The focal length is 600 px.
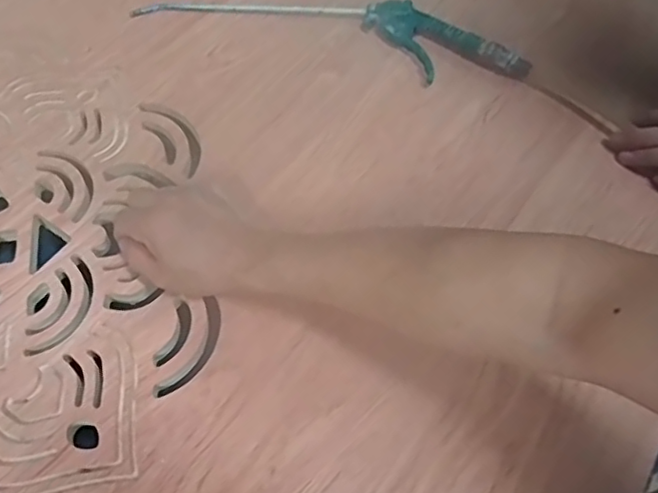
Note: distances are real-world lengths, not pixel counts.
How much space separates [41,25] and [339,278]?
19.37 inches

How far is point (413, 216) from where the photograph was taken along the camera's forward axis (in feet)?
1.811

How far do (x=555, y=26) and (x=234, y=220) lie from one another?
0.476m

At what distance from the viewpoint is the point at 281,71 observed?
2.118 ft

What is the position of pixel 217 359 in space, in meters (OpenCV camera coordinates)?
(-0.089, 0.091, 0.472)

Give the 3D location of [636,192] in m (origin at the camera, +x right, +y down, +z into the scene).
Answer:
(0.289, -0.051, 0.591)

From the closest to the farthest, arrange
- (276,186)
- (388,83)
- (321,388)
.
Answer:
(321,388), (276,186), (388,83)

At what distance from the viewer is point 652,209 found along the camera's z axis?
0.582m

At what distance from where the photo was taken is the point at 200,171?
1.856 ft

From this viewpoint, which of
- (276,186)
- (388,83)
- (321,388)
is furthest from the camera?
(388,83)

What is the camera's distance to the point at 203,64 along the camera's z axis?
0.639m

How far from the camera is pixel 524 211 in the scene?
56.9cm

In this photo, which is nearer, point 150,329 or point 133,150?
point 150,329

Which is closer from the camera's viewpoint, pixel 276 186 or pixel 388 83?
pixel 276 186

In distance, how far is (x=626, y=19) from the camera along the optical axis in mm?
728

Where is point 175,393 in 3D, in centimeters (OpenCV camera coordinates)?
(-11.9, 11.4, 45.3)

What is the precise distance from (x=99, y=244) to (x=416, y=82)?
36.6cm

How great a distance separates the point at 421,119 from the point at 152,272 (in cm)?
31.4

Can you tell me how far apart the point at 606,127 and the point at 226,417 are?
470 mm

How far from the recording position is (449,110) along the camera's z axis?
2.058 ft

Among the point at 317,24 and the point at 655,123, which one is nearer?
the point at 655,123

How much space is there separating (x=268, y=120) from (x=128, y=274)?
21.9 cm

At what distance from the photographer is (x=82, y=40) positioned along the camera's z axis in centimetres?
64.7
